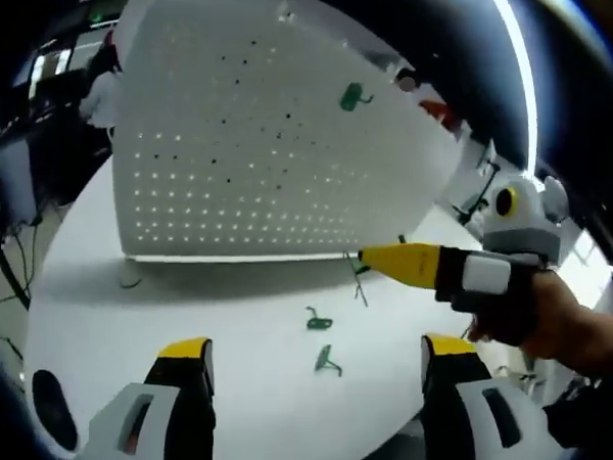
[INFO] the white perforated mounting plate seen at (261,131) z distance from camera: 9.9 in.
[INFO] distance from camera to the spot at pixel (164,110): 7.1 in.
